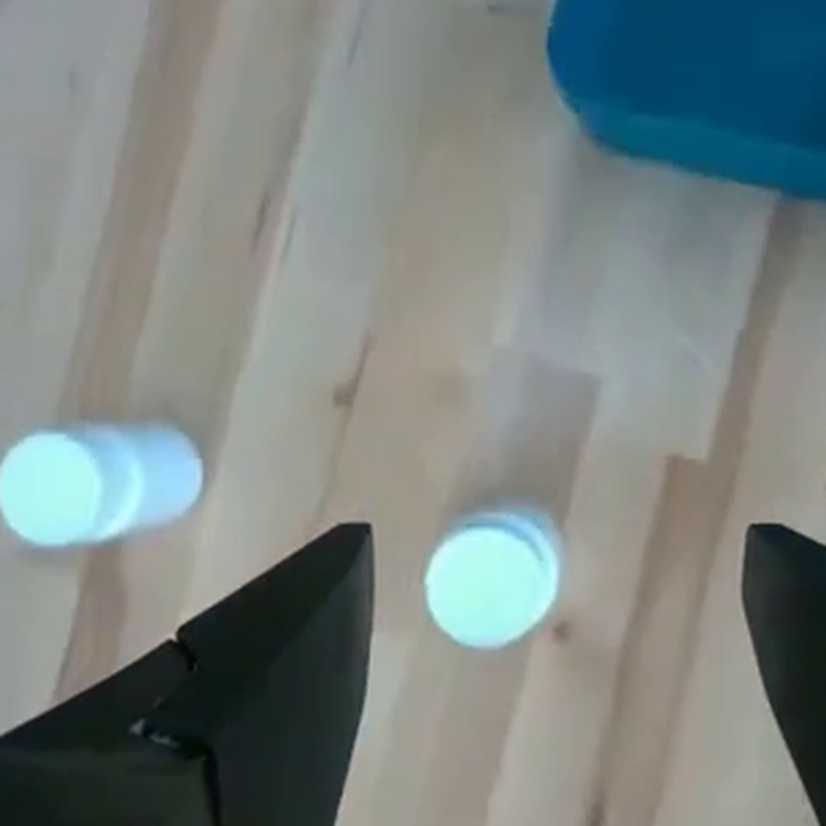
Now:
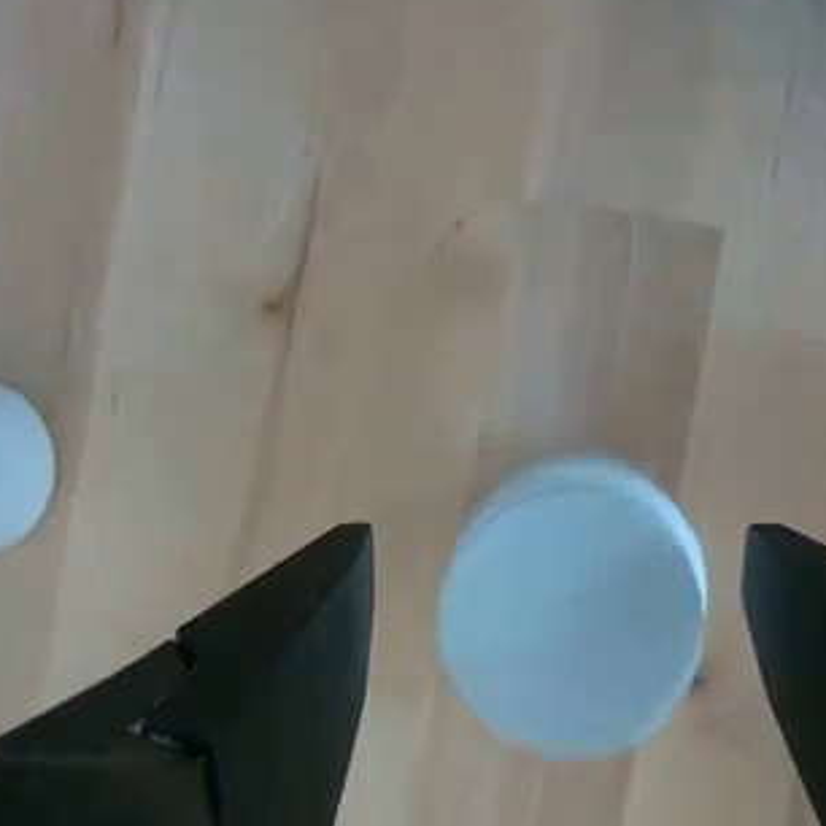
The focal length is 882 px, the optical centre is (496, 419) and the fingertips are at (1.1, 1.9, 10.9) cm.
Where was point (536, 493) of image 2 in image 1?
[483, 523]
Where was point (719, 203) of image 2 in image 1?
[602, 361]
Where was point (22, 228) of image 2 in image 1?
[193, 334]
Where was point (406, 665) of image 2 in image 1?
[401, 611]
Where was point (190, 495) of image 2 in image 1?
[280, 503]
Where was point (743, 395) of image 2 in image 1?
[604, 476]
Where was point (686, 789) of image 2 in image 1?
[551, 696]
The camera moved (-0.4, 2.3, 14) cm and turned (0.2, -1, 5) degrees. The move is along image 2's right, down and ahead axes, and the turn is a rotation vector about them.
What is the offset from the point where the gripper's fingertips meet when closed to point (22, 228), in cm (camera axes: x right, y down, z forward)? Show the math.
In image 1: (193, 334)
Lens distortion: small
Corrected for the turn = (193, 334) rotated by (-0.2, 1, -5) degrees = (204, 363)
Disparity in x = 204 - 22 = 182 px
Pixels from centre = 204 - 496 = -292 px
Depth = (focal length * move right - pixels from centre * move ahead) / disparity = (882 * (-0.4) - (-292) * 14) / 182 = (-352.8 - (-4088)) / 182 = 3735.2 / 182 = 20.5 cm
Right of the camera = (x - centre x) * depth / focal length = (22 - 496) * 20.5 / 882 = -11.0 cm
Down from the camera = (y - centre y) * depth / focal length = (228 - 419) * 20.5 / 882 = -4.4 cm
Offset = (right, down, depth) - fingertips = (-11.0, -4.4, 20.5) - (1.1, 1.9, 10.9) = (-12.1, -6.3, 9.6) cm
Between the fingers? no
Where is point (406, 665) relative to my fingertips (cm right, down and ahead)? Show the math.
In image 1: (401, 611)
Lens distortion: small
Corrected for the turn = (401, 611) rotated by (-0.2, 1, -5) degrees = (434, 621)
Disparity in y = 621 - 665 = -44 px
Pixels from centre = 621 - 419 = 202 px
Depth = (focal length * move down - pixels from centre * move ahead) / disparity = (882 * 2.3 - 202 * 14) / (-44) = (2028.6 - 2828) / (-44) = -799.4 / (-44) = 18.2 cm
Right of the camera = (x - centre x) * depth / focal length = (406 - 496) * 18.2 / 882 = -1.9 cm
Down from the camera = (y - centre y) * depth / focal length = (665 - 419) * 18.2 / 882 = 5.1 cm
Offset = (right, down, depth) - fingertips = (-1.9, 5.1, 18.2) - (1.1, 1.9, 10.9) = (-3.0, 3.2, 7.3) cm
Between the fingers? no
